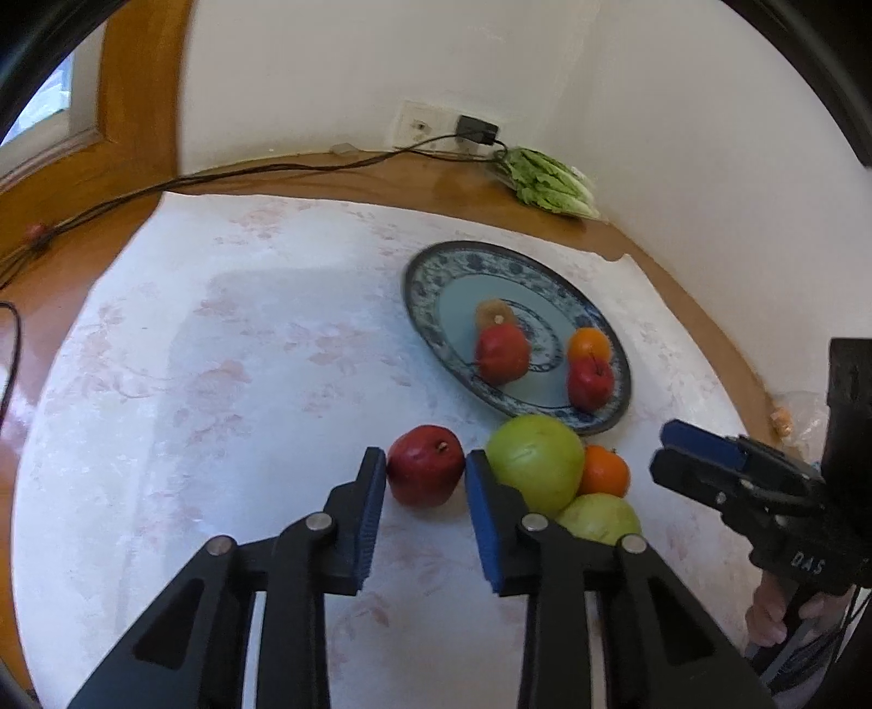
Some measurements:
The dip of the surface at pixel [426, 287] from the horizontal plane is 25°.
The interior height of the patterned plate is 1.4 centimeters.
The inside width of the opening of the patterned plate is 16.3 centimeters.
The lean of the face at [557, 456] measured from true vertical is 74°.
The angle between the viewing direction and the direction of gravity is 46°.
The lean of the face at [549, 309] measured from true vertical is 85°.
